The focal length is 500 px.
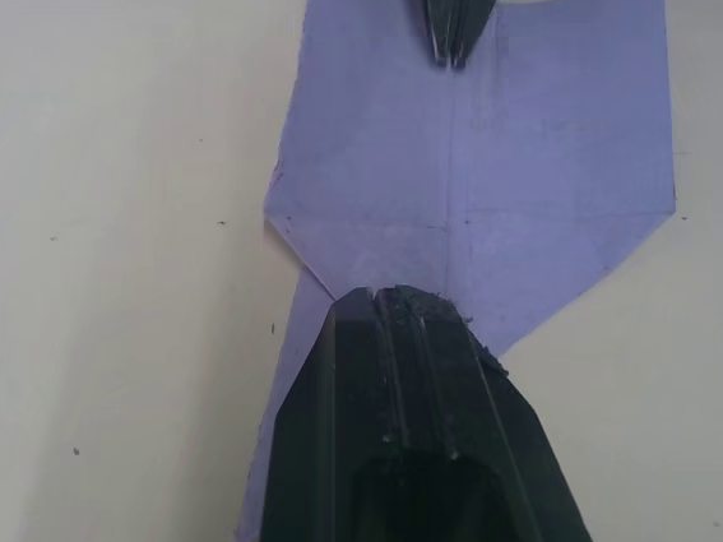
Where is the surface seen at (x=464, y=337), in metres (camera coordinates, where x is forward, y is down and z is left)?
(0.070, 0.009, -0.014)

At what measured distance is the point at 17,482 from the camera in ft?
0.321

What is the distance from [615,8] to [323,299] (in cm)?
11.7

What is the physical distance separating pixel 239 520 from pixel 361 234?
0.060m

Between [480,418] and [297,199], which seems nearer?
[480,418]

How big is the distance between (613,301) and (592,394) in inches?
0.80

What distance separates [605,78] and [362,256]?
0.080 meters

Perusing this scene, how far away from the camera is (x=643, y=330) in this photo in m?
0.102

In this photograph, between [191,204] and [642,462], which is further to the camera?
[191,204]

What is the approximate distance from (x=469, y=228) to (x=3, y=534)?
11.1cm

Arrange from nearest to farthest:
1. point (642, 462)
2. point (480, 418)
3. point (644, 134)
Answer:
point (480, 418) → point (642, 462) → point (644, 134)

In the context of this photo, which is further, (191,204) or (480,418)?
(191,204)

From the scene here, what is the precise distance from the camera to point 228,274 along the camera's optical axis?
0.111m

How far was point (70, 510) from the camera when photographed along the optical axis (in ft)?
0.312

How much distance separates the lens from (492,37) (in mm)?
132

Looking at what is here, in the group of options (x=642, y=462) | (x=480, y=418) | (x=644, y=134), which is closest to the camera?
(x=480, y=418)

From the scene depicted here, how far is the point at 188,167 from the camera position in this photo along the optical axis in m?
0.125

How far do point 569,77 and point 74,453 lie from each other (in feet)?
0.470

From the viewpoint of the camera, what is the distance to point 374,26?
130mm

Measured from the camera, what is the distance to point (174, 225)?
0.119 meters

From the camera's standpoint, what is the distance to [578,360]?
0.326 ft

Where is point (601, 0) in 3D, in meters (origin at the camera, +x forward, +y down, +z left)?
(0.141, -0.076, -0.068)

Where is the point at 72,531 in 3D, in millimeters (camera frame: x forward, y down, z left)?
(93, 49, 55)
